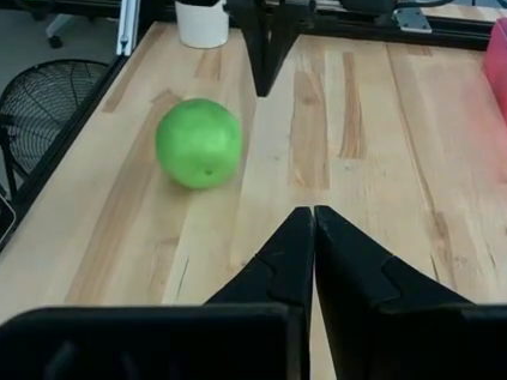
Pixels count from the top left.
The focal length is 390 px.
Prompt: What gripper opening do I need for the green apple? Answer in cm.
Response: around 7cm

Prompt: Range to the green apple? Answer in cm.
Response: around 33cm

